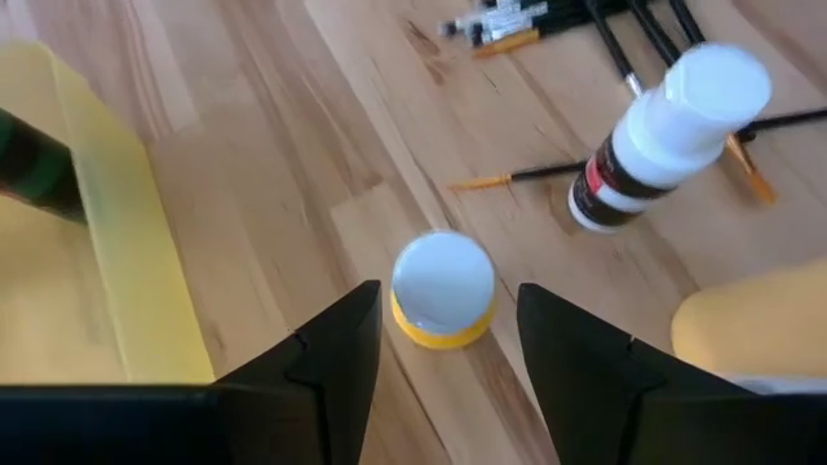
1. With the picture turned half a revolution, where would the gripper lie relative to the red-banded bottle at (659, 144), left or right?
right
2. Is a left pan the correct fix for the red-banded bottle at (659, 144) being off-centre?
no
